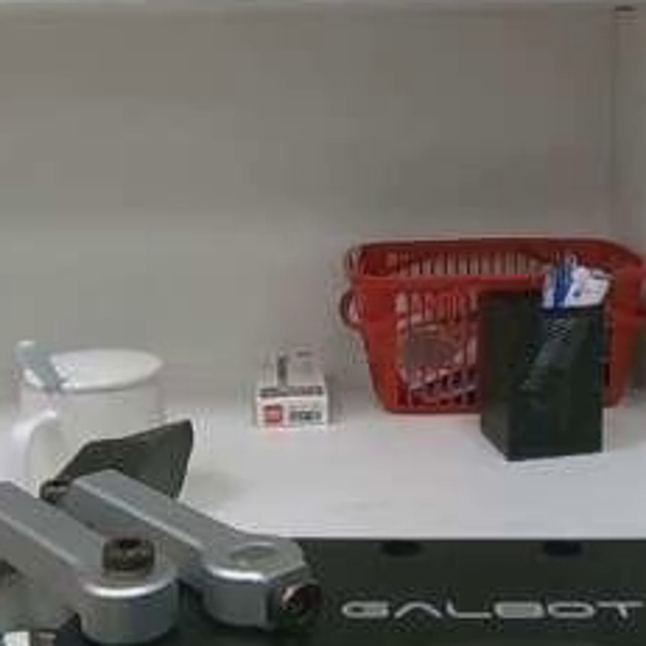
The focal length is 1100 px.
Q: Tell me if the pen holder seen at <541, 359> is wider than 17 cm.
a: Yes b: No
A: b
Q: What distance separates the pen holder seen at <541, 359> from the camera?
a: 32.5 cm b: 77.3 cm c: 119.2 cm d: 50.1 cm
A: b
